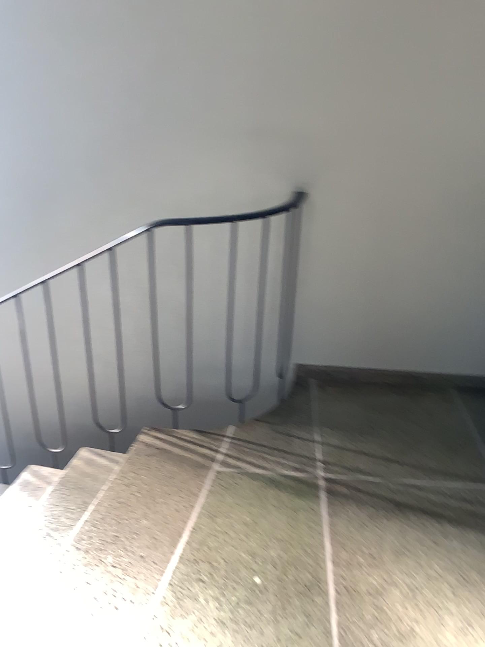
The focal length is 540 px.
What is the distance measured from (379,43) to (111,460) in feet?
6.57

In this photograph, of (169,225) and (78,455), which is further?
(78,455)

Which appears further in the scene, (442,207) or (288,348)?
(288,348)

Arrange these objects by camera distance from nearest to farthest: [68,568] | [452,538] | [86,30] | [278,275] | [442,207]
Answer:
[68,568] → [452,538] → [86,30] → [442,207] → [278,275]

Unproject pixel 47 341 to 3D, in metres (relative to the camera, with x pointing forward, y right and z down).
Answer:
(2.71, -0.99, 0.10)

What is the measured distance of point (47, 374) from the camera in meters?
2.84

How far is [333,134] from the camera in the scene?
2.19 metres

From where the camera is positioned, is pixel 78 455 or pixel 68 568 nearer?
pixel 68 568

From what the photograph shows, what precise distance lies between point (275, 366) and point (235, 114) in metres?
1.19

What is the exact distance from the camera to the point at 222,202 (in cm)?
236

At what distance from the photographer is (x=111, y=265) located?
8.30 feet

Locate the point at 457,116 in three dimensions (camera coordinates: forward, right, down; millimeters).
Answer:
(2121, 842, -809)

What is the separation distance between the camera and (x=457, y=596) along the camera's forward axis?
161 cm

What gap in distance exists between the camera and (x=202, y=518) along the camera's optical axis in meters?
1.86

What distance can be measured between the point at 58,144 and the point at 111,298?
729 millimetres

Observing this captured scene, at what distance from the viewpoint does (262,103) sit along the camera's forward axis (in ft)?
7.09

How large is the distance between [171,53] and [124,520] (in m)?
1.75

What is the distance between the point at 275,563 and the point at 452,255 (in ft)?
4.88

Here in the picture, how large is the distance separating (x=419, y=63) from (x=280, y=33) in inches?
21.3

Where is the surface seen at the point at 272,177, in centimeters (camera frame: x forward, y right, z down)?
(229, 12, -61)

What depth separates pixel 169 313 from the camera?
261cm

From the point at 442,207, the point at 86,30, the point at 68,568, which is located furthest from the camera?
the point at 442,207

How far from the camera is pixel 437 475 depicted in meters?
2.08
